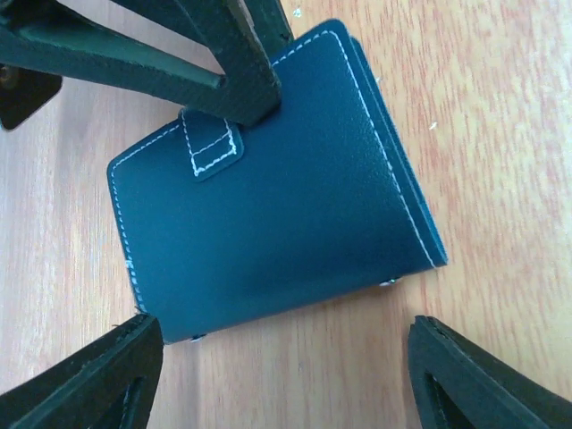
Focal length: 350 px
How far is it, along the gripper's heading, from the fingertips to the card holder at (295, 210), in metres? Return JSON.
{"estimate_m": 0.020}
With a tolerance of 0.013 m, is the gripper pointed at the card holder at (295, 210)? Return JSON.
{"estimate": false}
